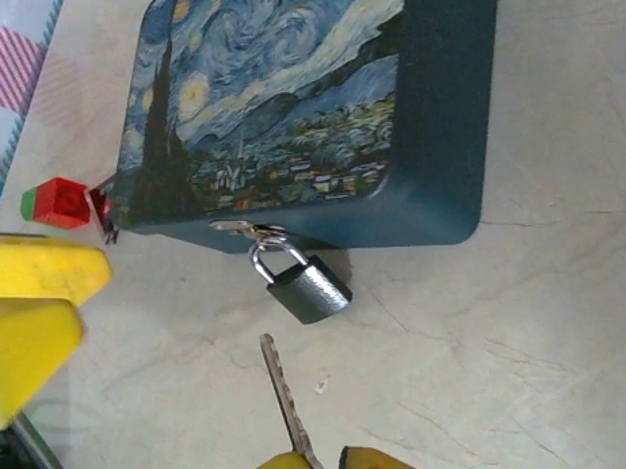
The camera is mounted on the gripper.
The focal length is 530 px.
The physical length of the small dark-grey padlock near (308,288) comes to roughly 2 inches.
A straight line from the small dark-grey padlock near (308,288) to the blue starry-night box near (310,91) would be 4 inches long.
The estimated depth of the blue starry-night box near (310,91) from the camera is 8 inches.
